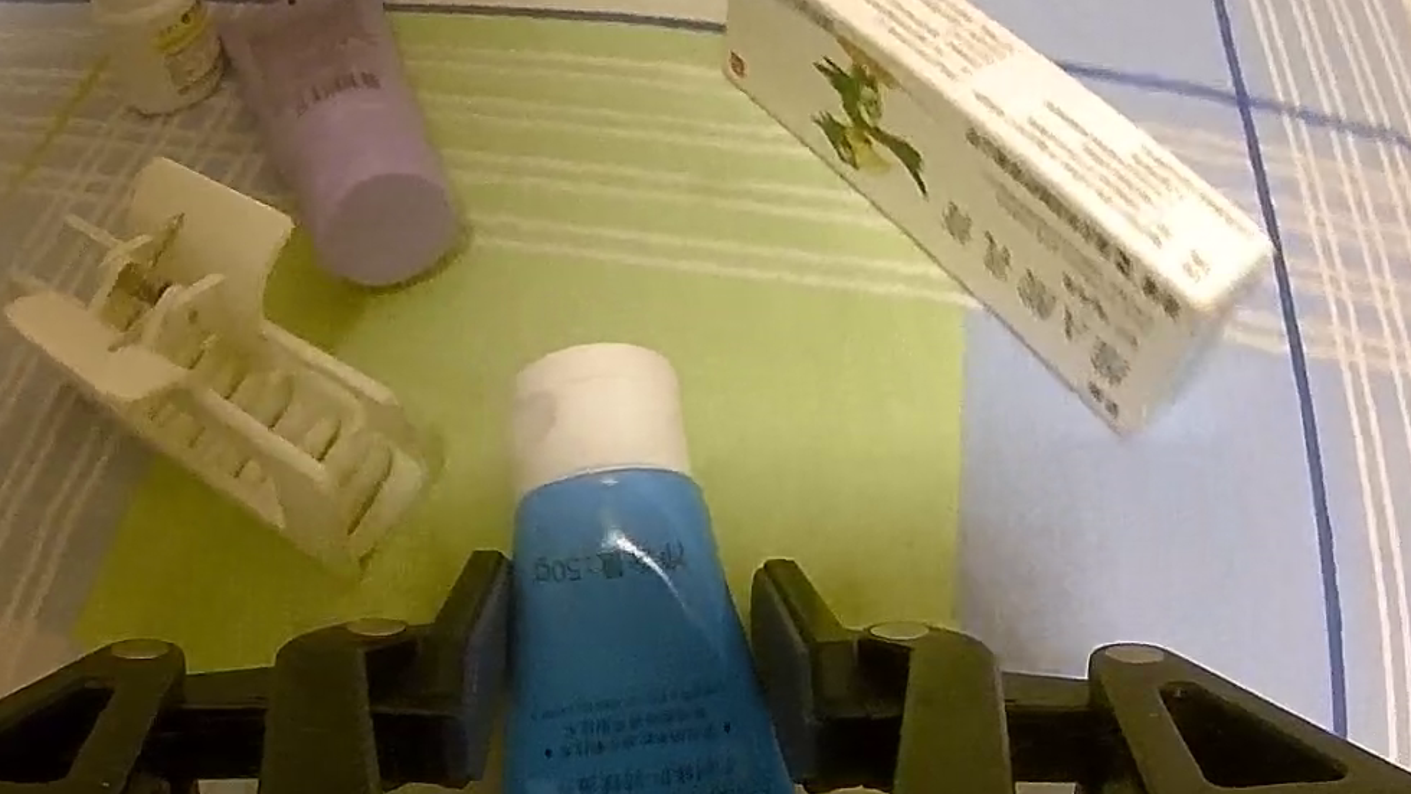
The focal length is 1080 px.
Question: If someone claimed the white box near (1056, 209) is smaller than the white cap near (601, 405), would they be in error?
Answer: yes

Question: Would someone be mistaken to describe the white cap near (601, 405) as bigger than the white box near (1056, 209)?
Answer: yes

